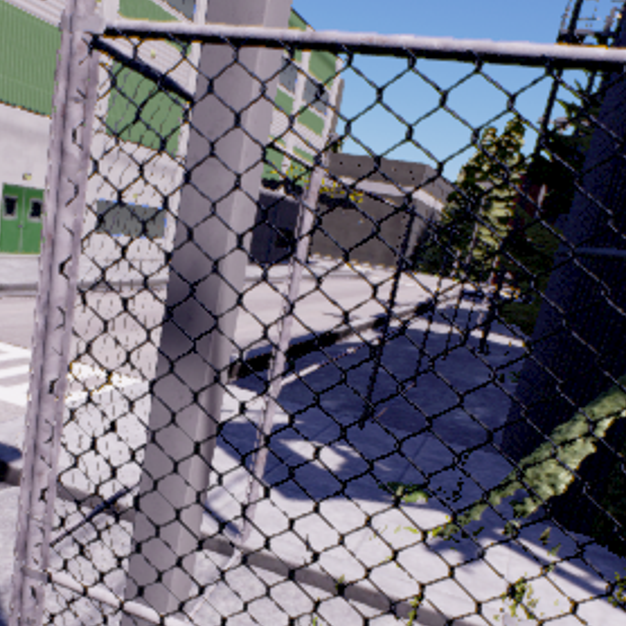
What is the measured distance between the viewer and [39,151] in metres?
27.1

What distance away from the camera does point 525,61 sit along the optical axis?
168cm

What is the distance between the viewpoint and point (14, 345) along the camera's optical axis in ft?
41.3

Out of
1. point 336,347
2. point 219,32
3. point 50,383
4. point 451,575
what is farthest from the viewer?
point 336,347

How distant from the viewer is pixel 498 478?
919cm

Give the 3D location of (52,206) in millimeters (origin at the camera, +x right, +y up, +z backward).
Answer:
(-738, 291, -2030)

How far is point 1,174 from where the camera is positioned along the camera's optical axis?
25.2m

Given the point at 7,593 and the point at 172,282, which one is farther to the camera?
the point at 7,593

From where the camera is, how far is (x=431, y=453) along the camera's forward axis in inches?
383

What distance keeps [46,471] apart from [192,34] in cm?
127

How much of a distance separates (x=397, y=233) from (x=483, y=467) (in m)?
75.0

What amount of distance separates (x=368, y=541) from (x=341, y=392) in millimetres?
7278

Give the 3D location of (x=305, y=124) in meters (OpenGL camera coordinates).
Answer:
(-1.06, 12.83, -55.79)

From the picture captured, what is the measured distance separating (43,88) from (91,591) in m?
27.9

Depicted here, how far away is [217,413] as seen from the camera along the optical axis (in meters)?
2.33

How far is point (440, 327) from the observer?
100 ft

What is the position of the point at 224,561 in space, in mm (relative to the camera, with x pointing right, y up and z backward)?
(-724, -2045, -5604)

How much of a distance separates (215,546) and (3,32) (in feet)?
77.7

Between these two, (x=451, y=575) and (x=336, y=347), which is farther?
(x=336, y=347)

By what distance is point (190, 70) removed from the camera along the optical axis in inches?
1466

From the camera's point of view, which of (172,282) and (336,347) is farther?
(336,347)

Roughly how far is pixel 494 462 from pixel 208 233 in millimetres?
8516

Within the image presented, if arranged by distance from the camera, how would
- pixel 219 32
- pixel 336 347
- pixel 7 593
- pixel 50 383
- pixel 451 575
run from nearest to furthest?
pixel 451 575 < pixel 219 32 < pixel 50 383 < pixel 7 593 < pixel 336 347
